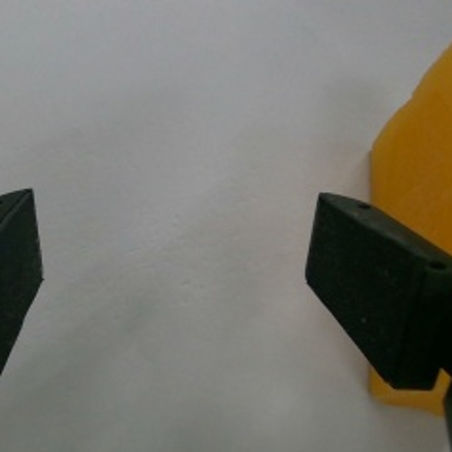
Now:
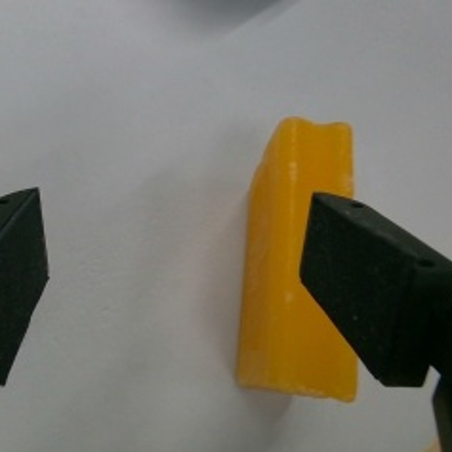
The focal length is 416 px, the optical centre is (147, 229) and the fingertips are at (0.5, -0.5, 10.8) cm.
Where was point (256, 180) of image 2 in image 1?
[396, 126]
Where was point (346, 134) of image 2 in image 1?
out of view
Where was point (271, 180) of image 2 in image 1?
out of view
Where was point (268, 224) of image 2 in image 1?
out of view
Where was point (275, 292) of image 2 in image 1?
out of view
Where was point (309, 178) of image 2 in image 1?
out of view
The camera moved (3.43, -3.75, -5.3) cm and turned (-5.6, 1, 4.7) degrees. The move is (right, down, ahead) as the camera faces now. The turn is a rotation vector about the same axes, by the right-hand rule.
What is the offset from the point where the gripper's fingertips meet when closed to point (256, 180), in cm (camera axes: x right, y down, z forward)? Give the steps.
Match in image 1: (396, 126)
Lens distortion: small
Without the rotation = (396, 126) rotated by (5.6, -1, -4.7) degrees = (383, 62)
Shift in x = 383 − 256 = 127 px
Pixels from centre = 383 − 147 = 236 px
Depth = (focal length × move right − pixels from centre × move ahead) ÷ shift = (416 × 3.43 − 236 × (-5.3)) ÷ 127 = (1426.88 − (-1250.8)) ÷ 127 = 2677.68 ÷ 127 = 21.1 cm
Right of the camera = (x − centre x) × depth ÷ focal length = (256 − 147) × 21.1 ÷ 416 = 5.5 cm
Down from the camera = (y − centre y) × depth ÷ focal length = (180 − 229) × 21.1 ÷ 416 = -2.5 cm
From the fingertips = (right, down, depth) − fingertips = (5.5, -2.5, 21.1) − (0.5, -0.5, 10.8) = (5.0, -2.0, 10.3) cm
Between the fingers? no
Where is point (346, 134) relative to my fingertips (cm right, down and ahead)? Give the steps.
Match in image 1: out of view, so can't triangulate
Depth ≈ 16.6 cm
Right of the camera = (x − centre x) × depth ÷ focal length = (346 − 147) × 16.6 ÷ 416 = 7.9 cm
Down from the camera = (y − centre y) × depth ÷ focal length = (134 − 229) × 16.6 ÷ 416 = -3.8 cm
From the fingertips = (right, down, depth) − fingertips = (7.9, -3.8, 16.6) − (0.5, -0.5, 10.8) = (7.4, -3.3, 5.8) cm
Between the fingers? no
